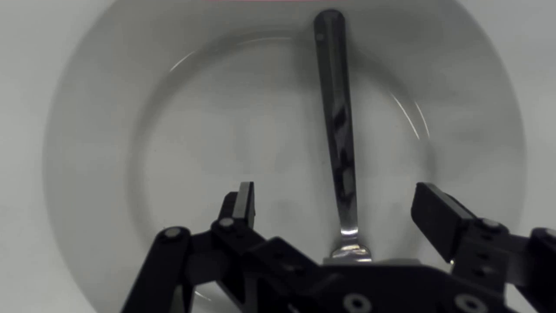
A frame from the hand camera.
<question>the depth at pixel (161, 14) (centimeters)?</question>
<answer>15.3 centimeters.</answer>
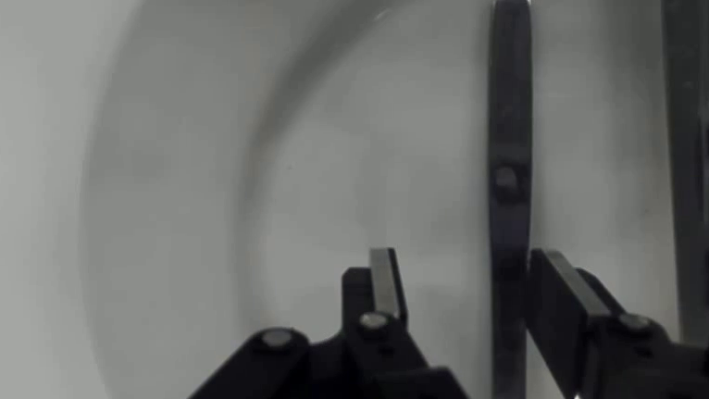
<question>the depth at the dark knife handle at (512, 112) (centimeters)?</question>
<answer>17.4 centimeters.</answer>
